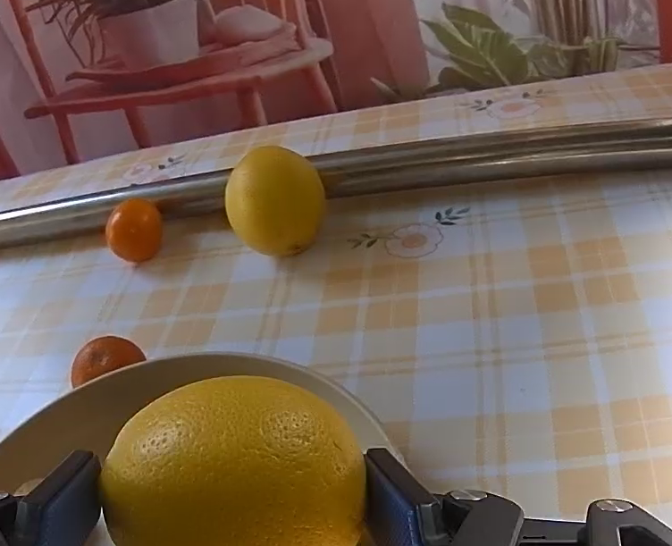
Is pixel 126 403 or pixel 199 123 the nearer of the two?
pixel 126 403

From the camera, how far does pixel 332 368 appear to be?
29.8 centimetres

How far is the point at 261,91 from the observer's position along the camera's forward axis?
830 millimetres

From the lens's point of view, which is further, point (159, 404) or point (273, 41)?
point (273, 41)

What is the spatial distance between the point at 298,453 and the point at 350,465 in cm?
1.1

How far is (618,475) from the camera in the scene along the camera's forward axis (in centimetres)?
21.7

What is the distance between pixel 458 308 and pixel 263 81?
0.591 meters

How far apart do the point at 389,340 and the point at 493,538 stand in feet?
0.724

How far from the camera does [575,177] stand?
0.366 meters

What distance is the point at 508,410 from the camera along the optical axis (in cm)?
25.5

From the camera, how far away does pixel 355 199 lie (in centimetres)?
40.4

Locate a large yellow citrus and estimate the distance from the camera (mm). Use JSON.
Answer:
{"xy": [234, 491], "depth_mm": 111}

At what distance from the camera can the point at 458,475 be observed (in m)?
0.236

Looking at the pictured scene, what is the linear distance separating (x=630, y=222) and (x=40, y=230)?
1.282 feet

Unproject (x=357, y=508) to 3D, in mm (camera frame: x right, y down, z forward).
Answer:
(5, 43, 118)

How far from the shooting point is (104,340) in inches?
11.79

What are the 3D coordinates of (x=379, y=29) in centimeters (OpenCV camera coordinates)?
(5.8, -28.8, 75.8)

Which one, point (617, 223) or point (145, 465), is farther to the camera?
point (617, 223)
